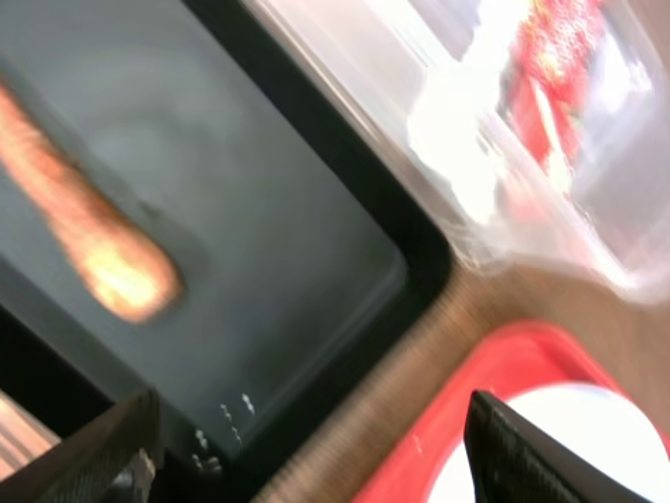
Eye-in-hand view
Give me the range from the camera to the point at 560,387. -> The depth is 293 mm.
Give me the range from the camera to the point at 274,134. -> The depth is 239 mm.
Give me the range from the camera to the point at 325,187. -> The depth is 248 mm.
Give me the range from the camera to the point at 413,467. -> The depth is 268 mm.
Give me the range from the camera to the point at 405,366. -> The depth is 269 mm.
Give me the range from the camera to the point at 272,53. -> The depth is 237 mm.
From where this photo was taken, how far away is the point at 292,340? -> Its depth is about 248 mm.
